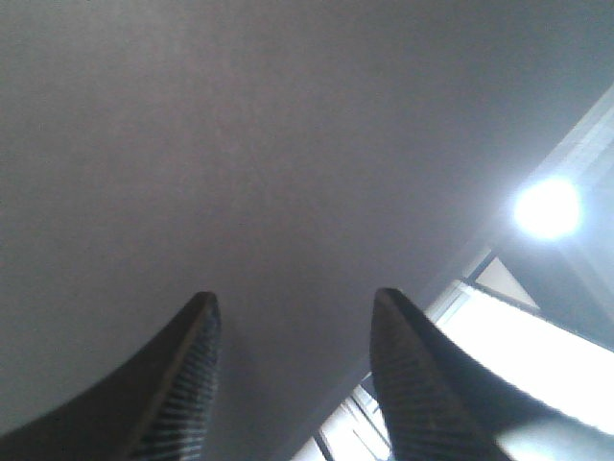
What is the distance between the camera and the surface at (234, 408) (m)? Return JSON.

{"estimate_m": 0.150}

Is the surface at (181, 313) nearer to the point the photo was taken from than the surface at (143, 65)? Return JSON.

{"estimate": true}

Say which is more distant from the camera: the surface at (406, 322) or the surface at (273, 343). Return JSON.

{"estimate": "surface at (273, 343)"}

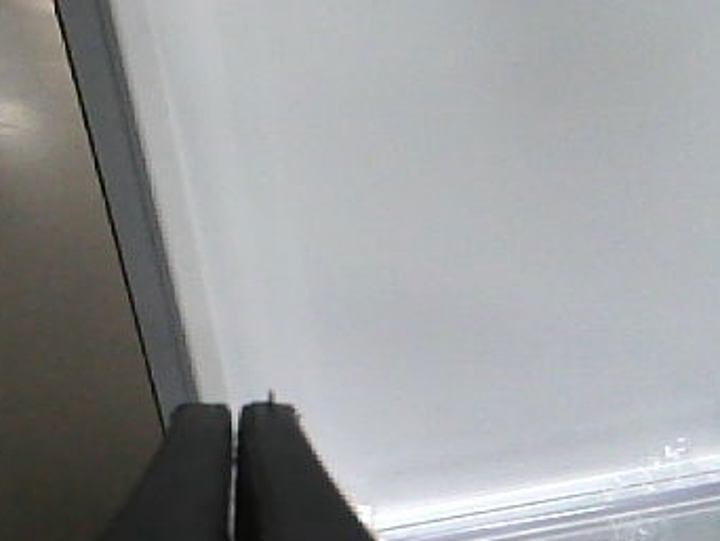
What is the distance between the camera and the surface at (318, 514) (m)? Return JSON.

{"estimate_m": 0.091}

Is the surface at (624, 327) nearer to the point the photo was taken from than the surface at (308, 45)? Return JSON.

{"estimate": false}

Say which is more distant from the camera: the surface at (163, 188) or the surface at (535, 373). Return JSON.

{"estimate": "surface at (535, 373)"}

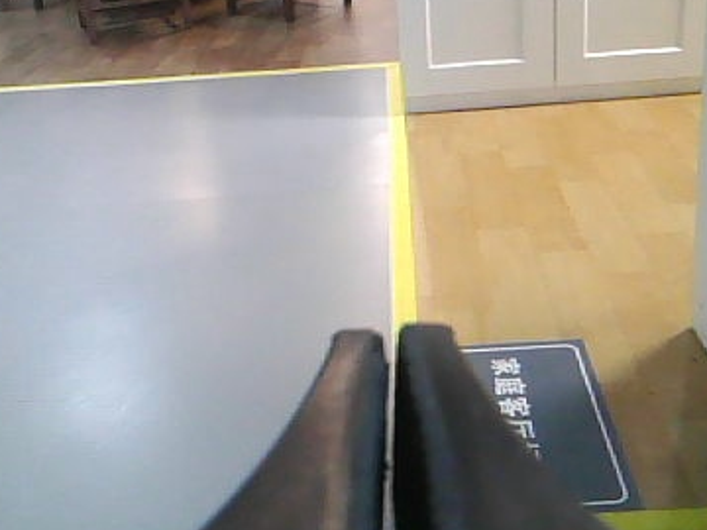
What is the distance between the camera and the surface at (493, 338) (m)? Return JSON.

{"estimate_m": 1.857}

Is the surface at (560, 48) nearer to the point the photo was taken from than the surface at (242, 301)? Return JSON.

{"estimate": false}

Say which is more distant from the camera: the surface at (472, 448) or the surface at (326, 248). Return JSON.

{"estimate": "surface at (326, 248)"}

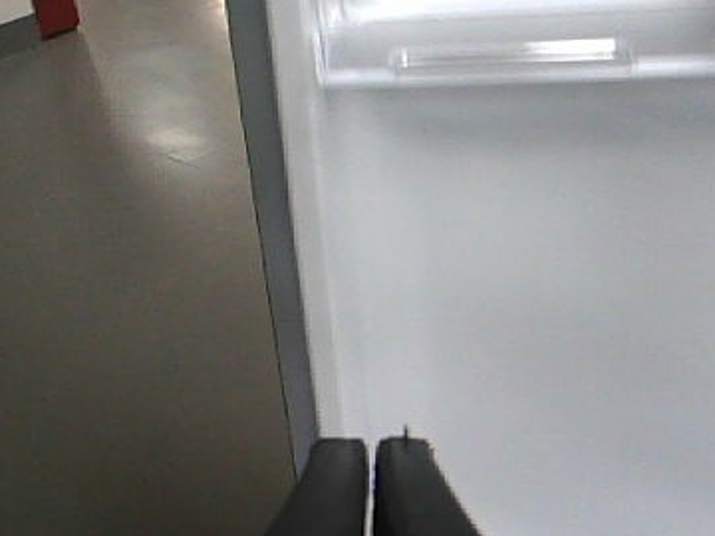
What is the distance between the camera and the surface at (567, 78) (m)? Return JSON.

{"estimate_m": 0.333}

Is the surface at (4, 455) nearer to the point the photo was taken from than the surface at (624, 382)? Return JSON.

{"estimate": false}

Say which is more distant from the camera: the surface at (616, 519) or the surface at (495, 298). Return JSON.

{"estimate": "surface at (616, 519)"}

